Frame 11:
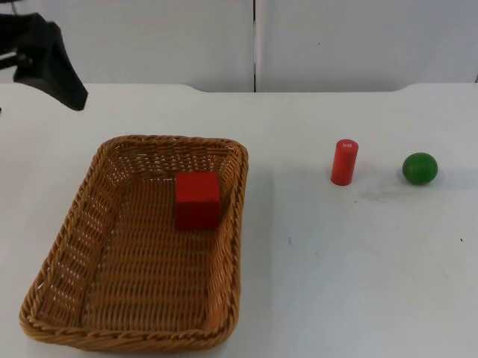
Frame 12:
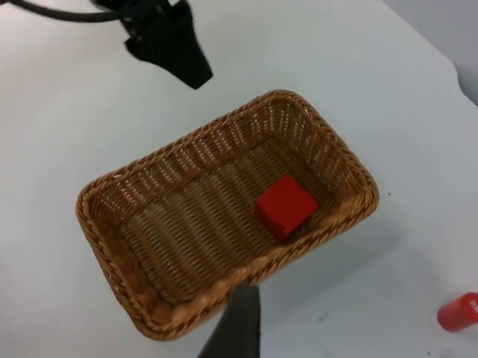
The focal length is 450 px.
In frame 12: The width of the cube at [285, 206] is 59 mm.
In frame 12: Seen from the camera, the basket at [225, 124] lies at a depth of 538 mm.
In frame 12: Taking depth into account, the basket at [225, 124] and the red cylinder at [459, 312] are 318 mm apart.
